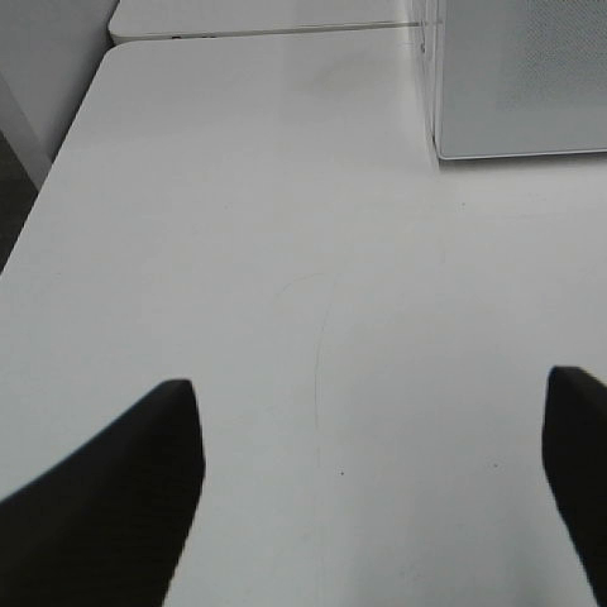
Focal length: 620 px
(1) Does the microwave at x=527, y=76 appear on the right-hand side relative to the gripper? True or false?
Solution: true
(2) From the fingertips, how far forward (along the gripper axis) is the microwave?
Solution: about 0.376 metres
